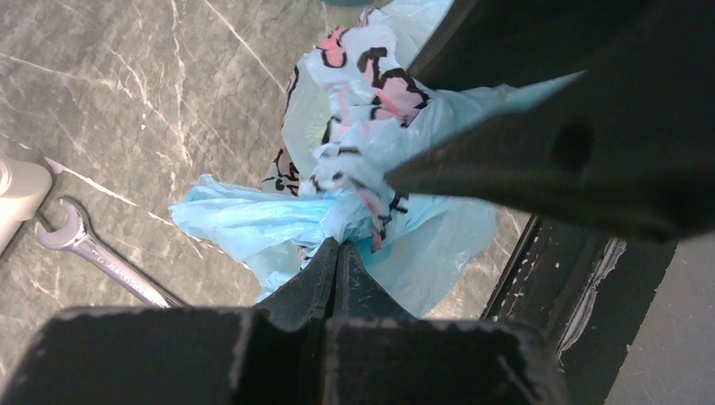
measured depth of the spot at pixel <336, 267> = 111 mm
the spot at pixel <521, 121>/the spot at pixel <125, 54> farther from lens = The spot at pixel <125, 54>
the spot at pixel <34, 264> or the spot at pixel <449, 205> in front = The spot at pixel <449, 205>
which farther the spot at pixel <439, 90> vs the spot at pixel <54, 104> = The spot at pixel <54, 104>
Euclidean the spot at pixel <521, 121>–the spot at pixel <34, 264> = 435 mm
